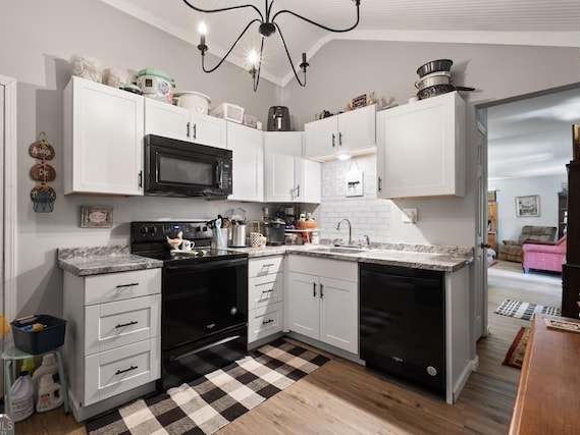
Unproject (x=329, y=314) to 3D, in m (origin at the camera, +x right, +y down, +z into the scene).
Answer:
(0.34, 0.85, 2.63)

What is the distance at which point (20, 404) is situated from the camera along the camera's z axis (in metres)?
1.74

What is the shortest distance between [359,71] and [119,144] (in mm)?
2470

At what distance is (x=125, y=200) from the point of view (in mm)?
2484

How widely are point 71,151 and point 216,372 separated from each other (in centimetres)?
197

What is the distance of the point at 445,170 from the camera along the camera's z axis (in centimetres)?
237

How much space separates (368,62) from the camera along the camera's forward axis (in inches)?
123

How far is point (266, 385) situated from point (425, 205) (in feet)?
6.72

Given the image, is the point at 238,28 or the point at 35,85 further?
the point at 238,28

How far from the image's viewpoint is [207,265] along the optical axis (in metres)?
2.28

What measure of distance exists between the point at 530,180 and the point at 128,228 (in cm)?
1127

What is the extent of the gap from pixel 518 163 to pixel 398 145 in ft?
22.0

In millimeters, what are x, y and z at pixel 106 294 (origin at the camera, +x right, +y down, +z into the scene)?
(-1136, 478, 1790)

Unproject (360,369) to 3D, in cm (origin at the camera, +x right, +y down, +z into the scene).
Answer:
(57, 123, 245)

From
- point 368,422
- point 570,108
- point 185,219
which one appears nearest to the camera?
point 368,422

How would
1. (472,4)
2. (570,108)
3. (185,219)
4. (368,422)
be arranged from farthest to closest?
1. (570,108)
2. (185,219)
3. (472,4)
4. (368,422)

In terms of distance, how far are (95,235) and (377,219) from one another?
101 inches

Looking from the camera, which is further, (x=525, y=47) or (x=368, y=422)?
(x=525, y=47)

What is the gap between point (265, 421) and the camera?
1820 millimetres

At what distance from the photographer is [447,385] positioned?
6.71 feet

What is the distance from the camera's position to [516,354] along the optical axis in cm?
281

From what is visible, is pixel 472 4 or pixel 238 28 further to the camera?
pixel 238 28

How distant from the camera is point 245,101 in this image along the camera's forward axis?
354cm
